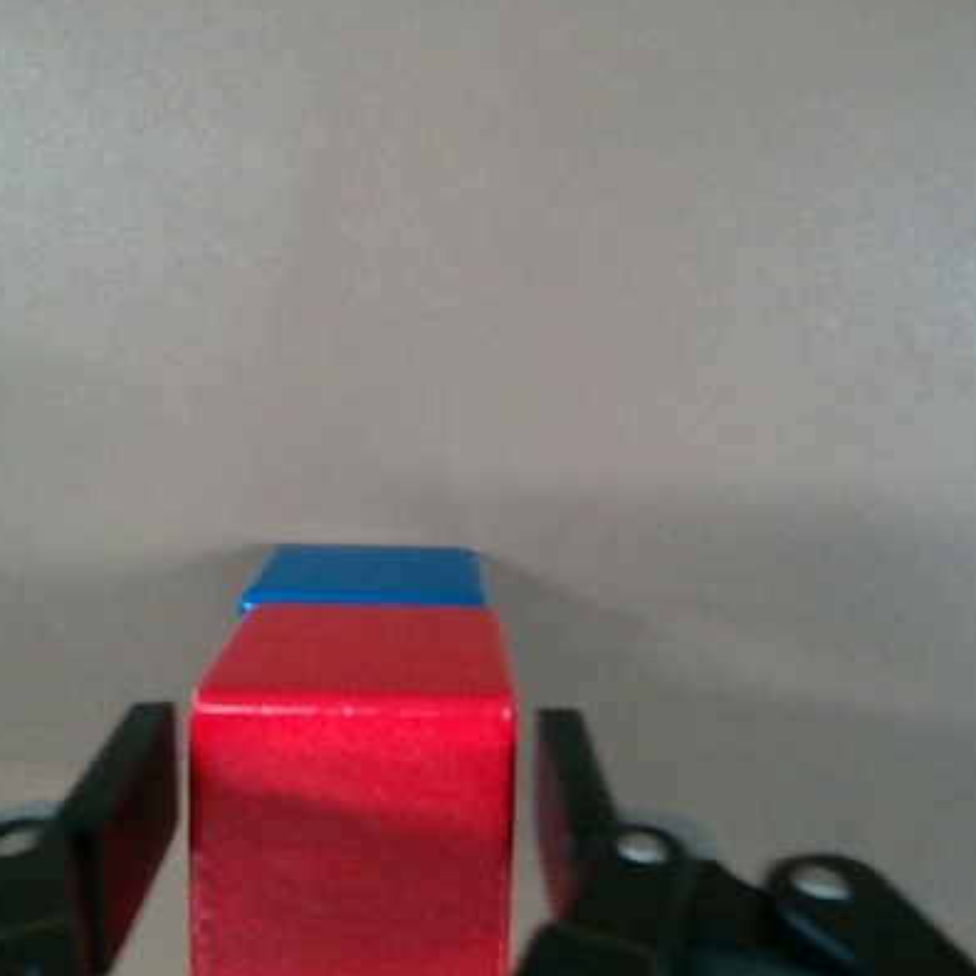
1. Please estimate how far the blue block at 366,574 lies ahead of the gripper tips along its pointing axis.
0.048 m
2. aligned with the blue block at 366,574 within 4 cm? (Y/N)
Y
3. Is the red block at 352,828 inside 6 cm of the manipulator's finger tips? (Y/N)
Y
